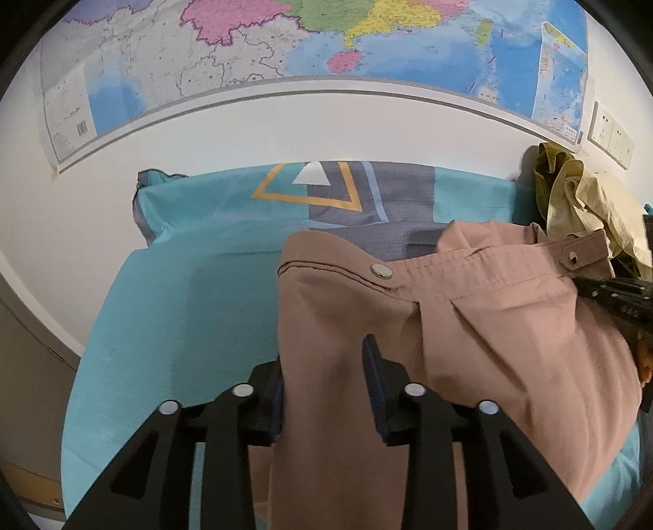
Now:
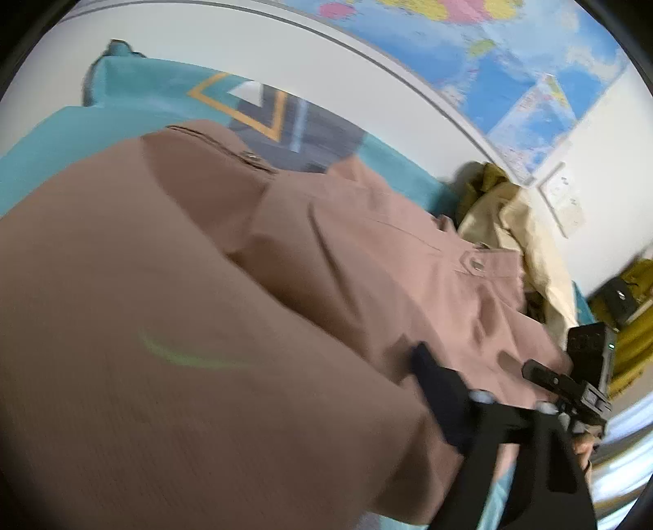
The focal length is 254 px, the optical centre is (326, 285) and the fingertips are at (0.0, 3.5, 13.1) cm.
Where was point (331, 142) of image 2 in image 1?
[408, 192]
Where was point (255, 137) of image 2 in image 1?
[341, 216]
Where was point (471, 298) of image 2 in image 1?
[571, 293]
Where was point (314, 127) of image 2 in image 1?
[389, 185]
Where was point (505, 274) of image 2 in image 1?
[597, 258]
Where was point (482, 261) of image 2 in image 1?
[575, 254]
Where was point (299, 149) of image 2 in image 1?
[385, 211]
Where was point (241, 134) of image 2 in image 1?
[328, 219]
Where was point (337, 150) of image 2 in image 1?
[417, 197]
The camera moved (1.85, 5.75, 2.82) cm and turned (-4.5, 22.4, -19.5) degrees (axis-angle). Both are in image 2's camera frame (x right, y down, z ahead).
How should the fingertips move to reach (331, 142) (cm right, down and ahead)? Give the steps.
Match in image 1: (408, 192)
Lens distortion: too large to triangulate
Depth ≈ 27.7 cm
Right of the camera ≈ 0.6 cm
Down from the camera ≈ -17.6 cm
Offset = (right, down, depth) - fingertips = (0.6, -17.6, 27.7) - (0.0, 3.5, 13.1) = (0.6, -21.1, 14.6) cm
Would closing now pinch that exact spot? no
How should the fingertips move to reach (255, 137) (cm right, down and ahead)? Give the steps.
Match in image 1: (341, 216)
Lens distortion: too large to triangulate
Depth ≈ 25.4 cm
Right of the camera ≈ -8.4 cm
Down from the camera ≈ -17.4 cm
Offset = (right, down, depth) - fingertips = (-8.4, -17.4, 25.4) - (0.0, 3.5, 13.1) = (-8.4, -20.9, 12.3) cm
Would closing now pinch that exact spot? no
